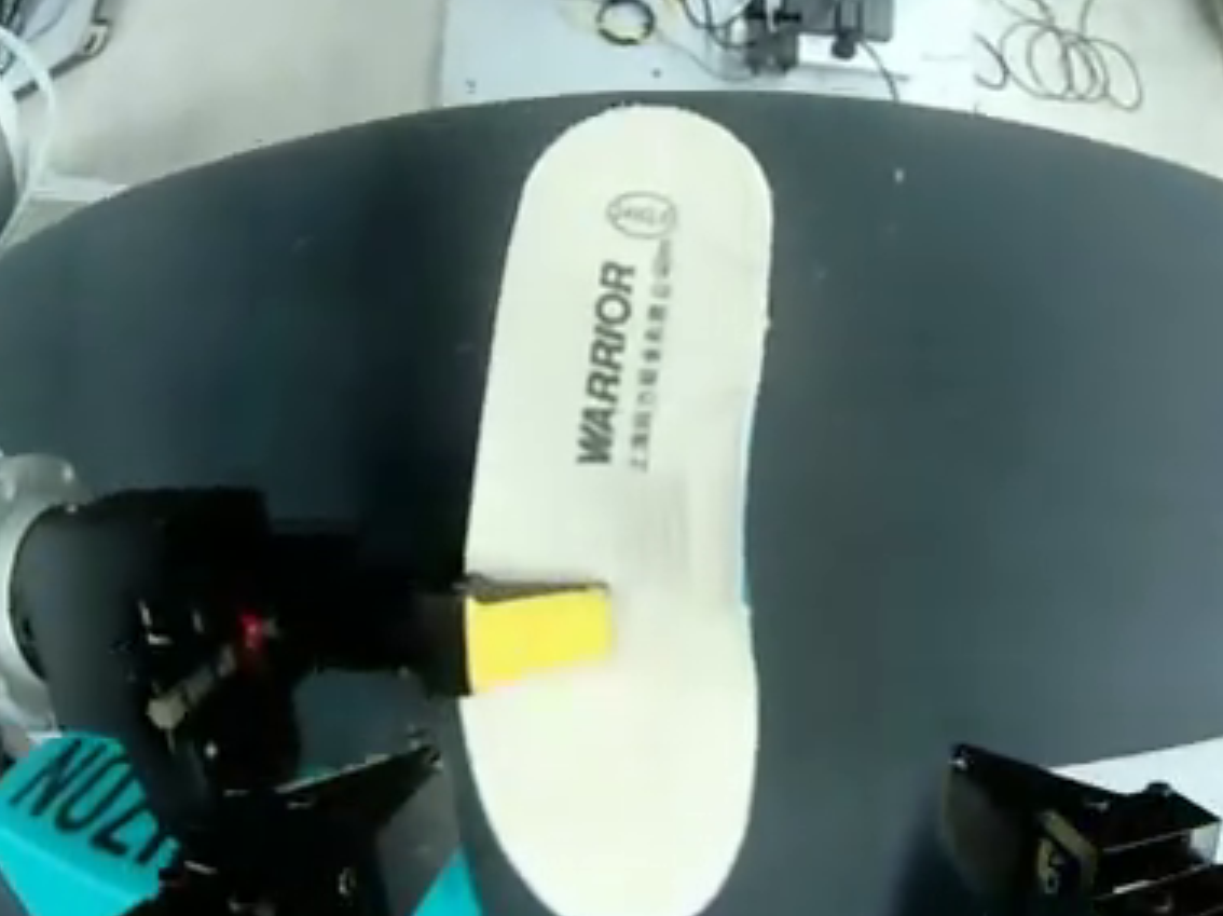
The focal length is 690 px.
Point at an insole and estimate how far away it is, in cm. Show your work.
Position in the image: (616, 765)
Endpoints: (471, 517), (739, 525)
Size in the image = √((739 − 471)² + (525 − 517)²) = 268 px
Physical size ≈ 6.9 cm
Distance = focal length × physical size / size in the image = 690 × 6.9 / 268 = 17.8 cm
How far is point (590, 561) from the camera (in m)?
0.174
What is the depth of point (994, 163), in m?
0.276
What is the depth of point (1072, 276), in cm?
29.1
